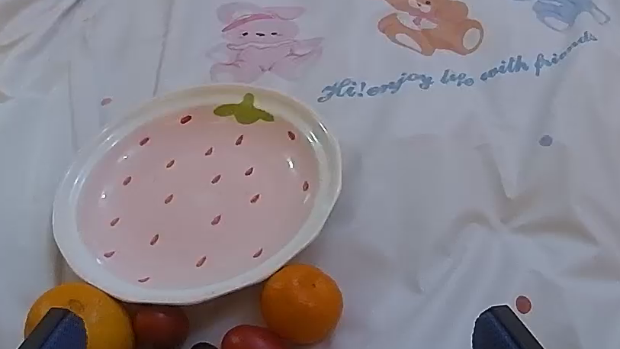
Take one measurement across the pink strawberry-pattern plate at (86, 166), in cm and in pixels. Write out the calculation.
Physical size: about 19.7 cm
Edges: (58, 246), (337, 142)
Size in pixels = sqrt((337 - 58)^2 + (246 - 142)^2) = 298 px
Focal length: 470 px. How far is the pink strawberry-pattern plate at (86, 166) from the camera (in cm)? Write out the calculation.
Depth = focal length * physical size / size in pixels = 470 * 19.7 / 298 = 31.1 cm
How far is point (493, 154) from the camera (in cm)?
30.6
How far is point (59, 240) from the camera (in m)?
0.276
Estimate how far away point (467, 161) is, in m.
0.305
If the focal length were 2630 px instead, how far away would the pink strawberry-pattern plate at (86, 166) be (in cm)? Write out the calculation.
Depth = focal length * physical size / size in pixels = 2630 * 19.7 / 298 = 173.9 cm
